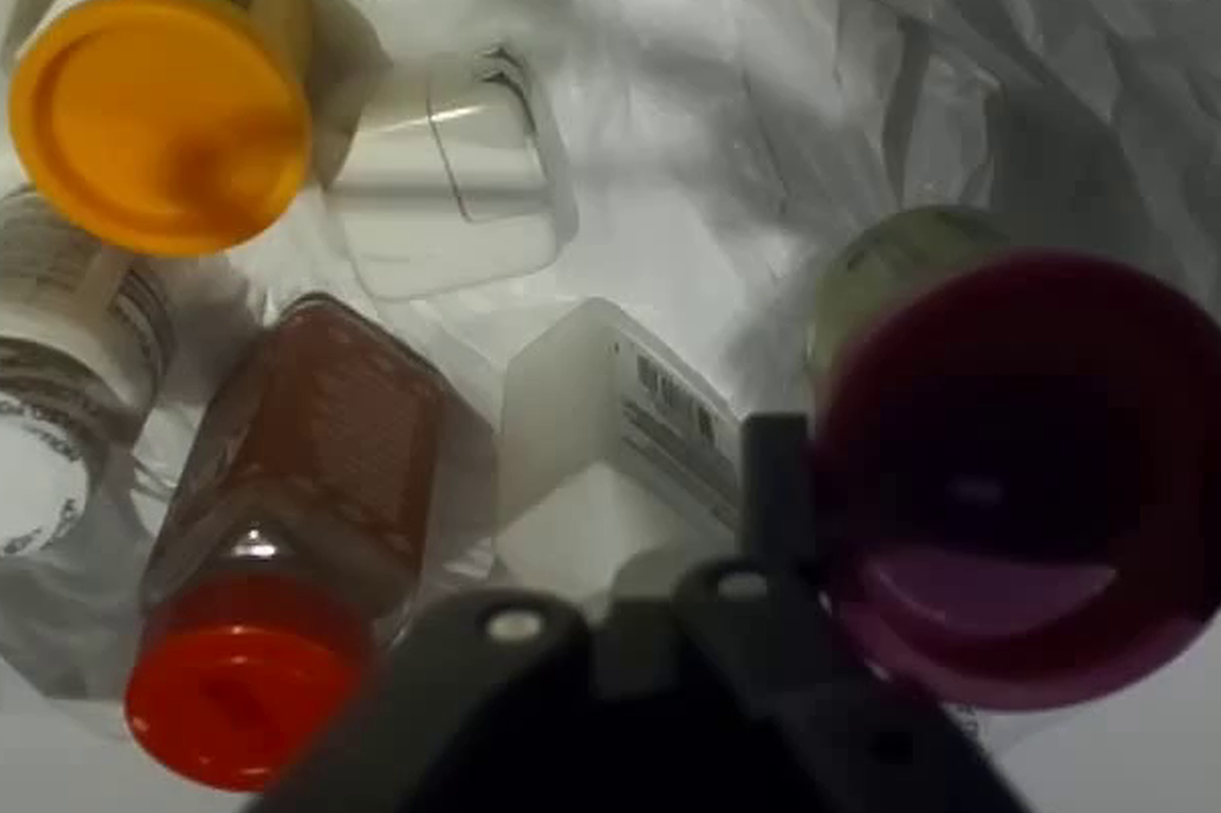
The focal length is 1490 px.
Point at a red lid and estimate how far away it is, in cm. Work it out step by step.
Pixel: (250, 672)
Edge pixels: (158, 761), (315, 589)
Span in pixels = sqrt((315 - 158)^2 + (761 - 589)^2) = 233 px
Real span: about 4.3 cm
Distance from the camera = focal length * real span / span in pixels = 1490 * 4.3 / 233 = 27.5 cm
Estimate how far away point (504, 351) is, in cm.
36.3
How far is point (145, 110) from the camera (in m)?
0.268
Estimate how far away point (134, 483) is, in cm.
35.6
